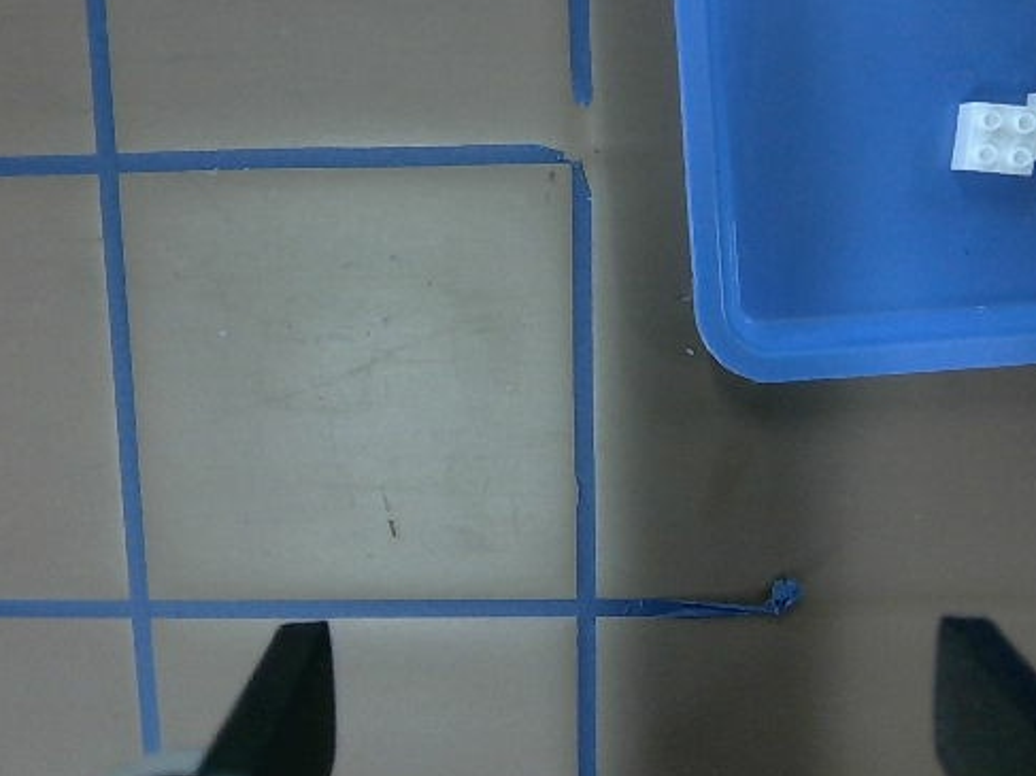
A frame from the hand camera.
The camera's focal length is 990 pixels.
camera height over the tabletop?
~49.2 cm
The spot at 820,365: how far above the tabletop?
~3.1 cm
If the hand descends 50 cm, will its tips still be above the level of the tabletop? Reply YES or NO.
NO
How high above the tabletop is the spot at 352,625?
~0.0 cm
